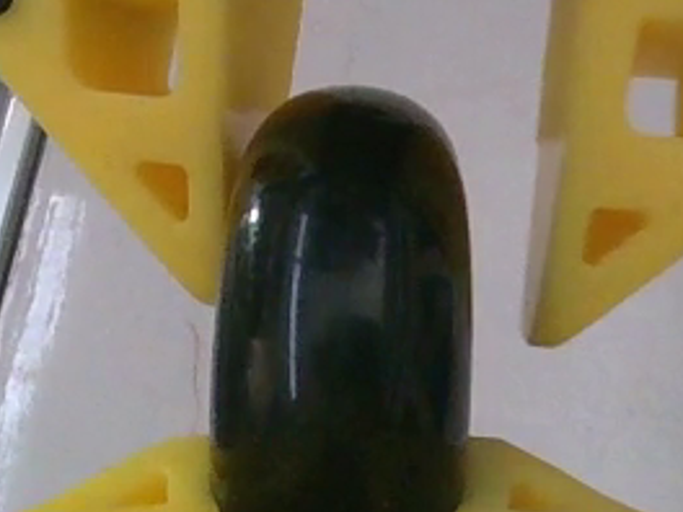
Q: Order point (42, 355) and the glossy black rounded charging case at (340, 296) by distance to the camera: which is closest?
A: the glossy black rounded charging case at (340, 296)
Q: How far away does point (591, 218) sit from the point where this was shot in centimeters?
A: 8.7 centimetres
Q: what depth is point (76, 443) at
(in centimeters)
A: 32.0 centimetres
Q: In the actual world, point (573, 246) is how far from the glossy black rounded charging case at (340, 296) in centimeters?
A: 2.5 centimetres
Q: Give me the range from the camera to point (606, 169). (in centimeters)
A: 8.3 centimetres
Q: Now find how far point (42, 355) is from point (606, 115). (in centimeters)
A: 27.9 centimetres
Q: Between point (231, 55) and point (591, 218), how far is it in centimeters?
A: 3.4 centimetres
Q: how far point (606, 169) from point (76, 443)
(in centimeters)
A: 26.6 centimetres
